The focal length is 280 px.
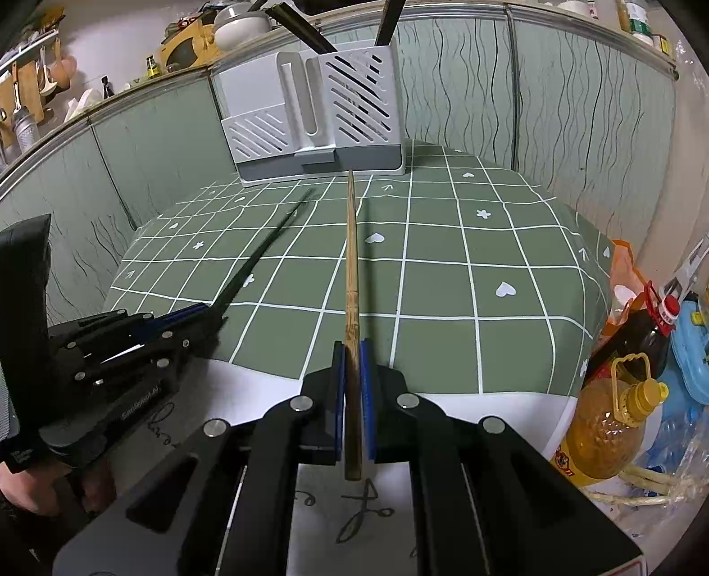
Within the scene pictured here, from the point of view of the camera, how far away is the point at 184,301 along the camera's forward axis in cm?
20.9

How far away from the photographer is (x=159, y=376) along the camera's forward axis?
105 millimetres

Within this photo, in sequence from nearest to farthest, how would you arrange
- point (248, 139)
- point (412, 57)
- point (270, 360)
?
point (270, 360) → point (248, 139) → point (412, 57)

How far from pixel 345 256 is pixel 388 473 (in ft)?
0.512

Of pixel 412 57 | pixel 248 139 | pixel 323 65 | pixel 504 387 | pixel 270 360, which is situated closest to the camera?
pixel 504 387

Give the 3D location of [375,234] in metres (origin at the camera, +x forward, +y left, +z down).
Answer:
(0.230, -0.018, -0.045)

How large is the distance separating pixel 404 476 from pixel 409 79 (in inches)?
26.91

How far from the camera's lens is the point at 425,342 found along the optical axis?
0.152 meters

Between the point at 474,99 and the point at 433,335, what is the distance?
0.574m

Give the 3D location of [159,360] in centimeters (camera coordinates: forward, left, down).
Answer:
(11.6, 10.2, 3.9)

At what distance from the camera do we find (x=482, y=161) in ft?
1.101

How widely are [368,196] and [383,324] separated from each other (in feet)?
0.550

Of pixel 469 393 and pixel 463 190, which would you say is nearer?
pixel 469 393

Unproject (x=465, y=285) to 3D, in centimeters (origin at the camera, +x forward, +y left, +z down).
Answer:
(17.6, -7.5, -0.1)

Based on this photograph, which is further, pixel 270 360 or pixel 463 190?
pixel 463 190

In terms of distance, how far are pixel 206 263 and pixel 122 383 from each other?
16.6 centimetres

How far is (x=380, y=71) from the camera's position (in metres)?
0.232

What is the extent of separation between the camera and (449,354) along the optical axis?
0.144 m

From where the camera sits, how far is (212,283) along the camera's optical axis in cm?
21.8

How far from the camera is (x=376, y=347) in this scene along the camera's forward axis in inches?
6.14

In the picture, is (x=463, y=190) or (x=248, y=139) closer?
(x=463, y=190)

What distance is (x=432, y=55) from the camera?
423mm

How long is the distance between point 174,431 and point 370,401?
13.0cm
